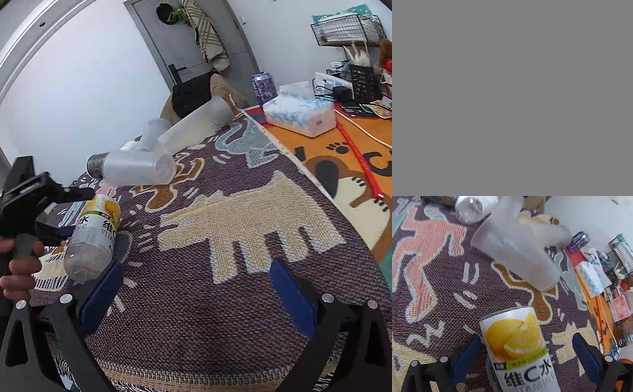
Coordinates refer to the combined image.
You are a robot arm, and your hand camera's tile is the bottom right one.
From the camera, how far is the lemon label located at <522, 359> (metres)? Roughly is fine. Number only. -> 0.09
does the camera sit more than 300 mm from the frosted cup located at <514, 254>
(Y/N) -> N
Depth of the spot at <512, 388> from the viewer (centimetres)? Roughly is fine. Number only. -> 8
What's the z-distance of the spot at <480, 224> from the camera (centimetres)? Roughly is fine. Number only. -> 24
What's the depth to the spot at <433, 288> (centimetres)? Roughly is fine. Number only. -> 13
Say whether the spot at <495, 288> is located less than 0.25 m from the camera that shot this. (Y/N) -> Y
